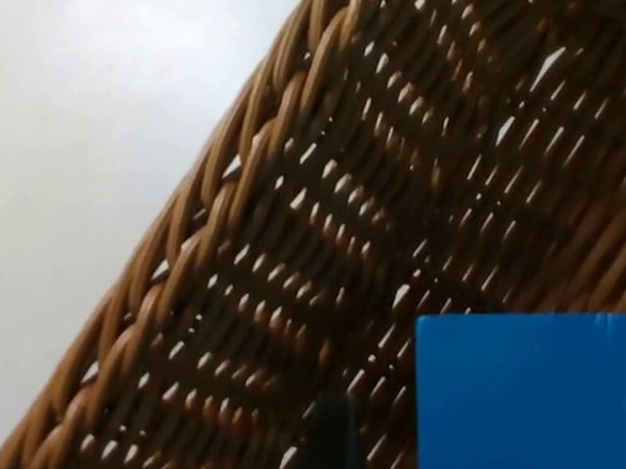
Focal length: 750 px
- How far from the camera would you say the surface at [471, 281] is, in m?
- Approximately 0.248 meters.
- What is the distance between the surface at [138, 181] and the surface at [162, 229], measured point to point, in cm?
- Approximately 20.3 centimeters.
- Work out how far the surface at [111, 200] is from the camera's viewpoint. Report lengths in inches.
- Approximately 14.1 inches.
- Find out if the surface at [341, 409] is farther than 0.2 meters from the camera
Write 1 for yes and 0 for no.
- 0
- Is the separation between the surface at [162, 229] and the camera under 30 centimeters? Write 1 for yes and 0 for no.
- 1
